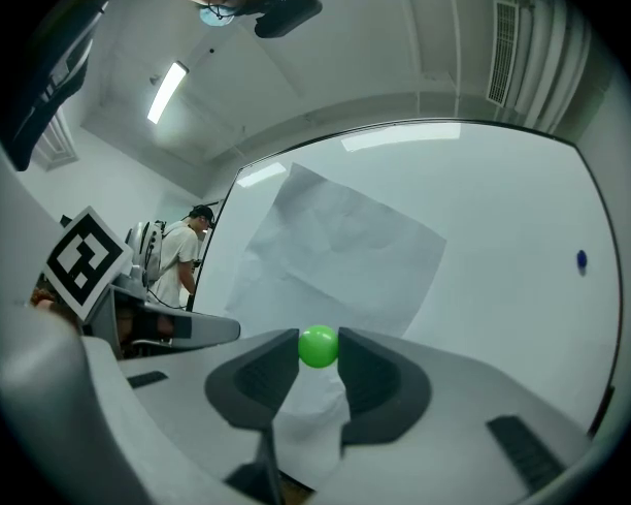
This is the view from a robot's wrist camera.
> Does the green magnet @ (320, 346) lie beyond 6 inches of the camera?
no
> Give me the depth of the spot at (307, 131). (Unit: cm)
I'd estimate 185.1 centimetres.
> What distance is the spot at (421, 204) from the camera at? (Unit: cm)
I'd say 22.8 centimetres.
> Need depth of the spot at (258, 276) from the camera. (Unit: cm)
Maybe 33.4 centimetres.
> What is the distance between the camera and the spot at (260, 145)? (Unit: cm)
Estimated at 221.7 centimetres.
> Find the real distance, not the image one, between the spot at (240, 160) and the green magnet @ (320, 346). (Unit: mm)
Somewhere around 3225 millimetres.
